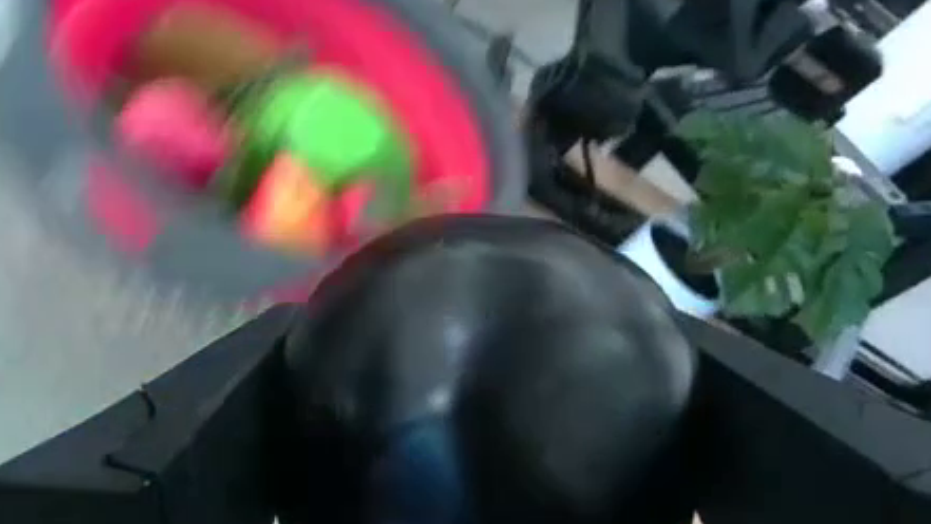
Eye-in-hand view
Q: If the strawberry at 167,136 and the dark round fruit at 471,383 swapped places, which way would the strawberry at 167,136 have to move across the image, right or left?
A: right
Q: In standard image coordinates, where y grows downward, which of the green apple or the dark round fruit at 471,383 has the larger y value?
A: the dark round fruit
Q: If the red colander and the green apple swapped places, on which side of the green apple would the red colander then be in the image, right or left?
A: right
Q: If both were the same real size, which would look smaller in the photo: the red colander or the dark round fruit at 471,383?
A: the red colander
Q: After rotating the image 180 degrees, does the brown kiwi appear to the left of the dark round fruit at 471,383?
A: no
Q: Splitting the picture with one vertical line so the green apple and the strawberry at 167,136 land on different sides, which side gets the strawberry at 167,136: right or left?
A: left
